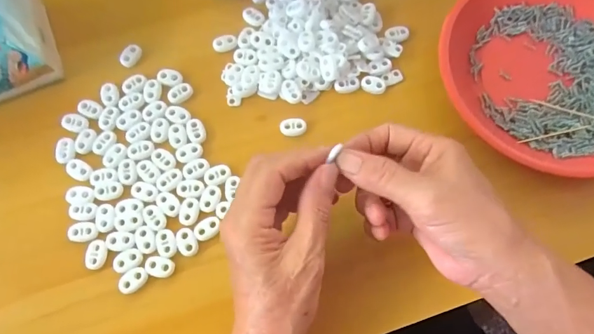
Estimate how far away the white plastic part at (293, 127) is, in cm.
35.3
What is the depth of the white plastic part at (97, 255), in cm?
31.9
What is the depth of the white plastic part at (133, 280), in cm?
31.1
